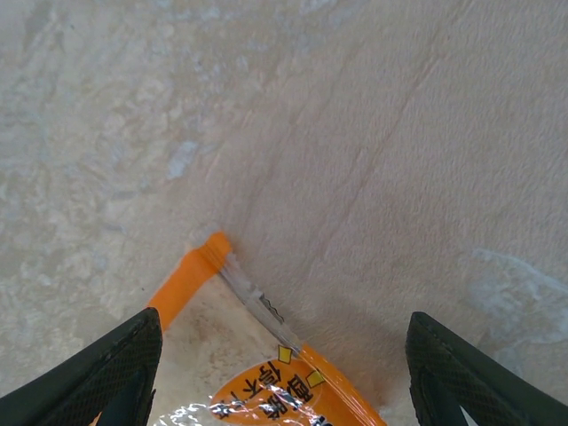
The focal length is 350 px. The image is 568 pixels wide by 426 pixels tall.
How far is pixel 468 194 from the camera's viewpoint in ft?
0.315

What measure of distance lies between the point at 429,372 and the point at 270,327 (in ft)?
0.142

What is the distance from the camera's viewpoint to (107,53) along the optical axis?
0.451 feet

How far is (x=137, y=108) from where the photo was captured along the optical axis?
132 millimetres

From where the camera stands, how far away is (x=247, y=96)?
0.118 m

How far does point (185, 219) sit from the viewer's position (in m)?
0.123

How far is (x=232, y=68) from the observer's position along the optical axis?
0.394 feet

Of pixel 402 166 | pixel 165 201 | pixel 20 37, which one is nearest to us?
pixel 402 166

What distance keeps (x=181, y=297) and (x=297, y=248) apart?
0.129ft

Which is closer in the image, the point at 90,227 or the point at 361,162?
the point at 361,162

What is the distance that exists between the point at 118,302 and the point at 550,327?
136 mm

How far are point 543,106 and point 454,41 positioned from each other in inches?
1.16

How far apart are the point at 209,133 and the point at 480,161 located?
0.085 m

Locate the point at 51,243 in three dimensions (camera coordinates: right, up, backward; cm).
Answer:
(-9.4, -1.3, -14.2)

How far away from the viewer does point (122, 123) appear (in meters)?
0.134

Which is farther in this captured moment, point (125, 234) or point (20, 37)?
point (20, 37)

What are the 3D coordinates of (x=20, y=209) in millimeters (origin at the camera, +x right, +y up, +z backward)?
(-112, 1, -148)

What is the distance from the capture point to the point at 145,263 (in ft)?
0.417

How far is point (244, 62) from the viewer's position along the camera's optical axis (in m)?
0.119

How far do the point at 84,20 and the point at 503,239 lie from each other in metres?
0.171

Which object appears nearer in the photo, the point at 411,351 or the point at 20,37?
the point at 411,351

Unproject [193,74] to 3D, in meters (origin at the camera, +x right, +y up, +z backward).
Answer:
(-0.032, 0.049, -0.125)

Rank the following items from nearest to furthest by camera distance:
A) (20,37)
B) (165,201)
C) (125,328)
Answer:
(125,328), (165,201), (20,37)
